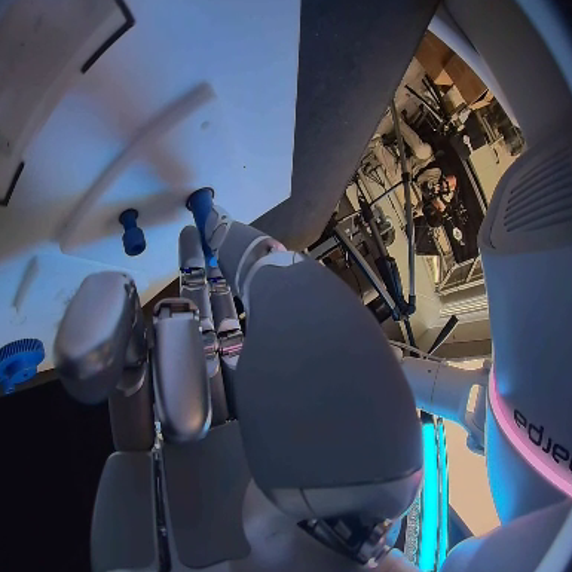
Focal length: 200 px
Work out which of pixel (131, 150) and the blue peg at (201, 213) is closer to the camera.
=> pixel (131, 150)
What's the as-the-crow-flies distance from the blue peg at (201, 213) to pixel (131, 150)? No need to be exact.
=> about 55 mm
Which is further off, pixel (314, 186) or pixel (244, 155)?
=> pixel (314, 186)
